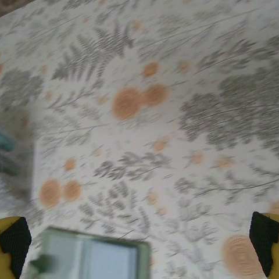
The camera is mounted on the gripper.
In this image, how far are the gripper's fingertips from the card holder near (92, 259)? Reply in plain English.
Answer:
The separation between the fingertips and the card holder near (92, 259) measures 22 cm.
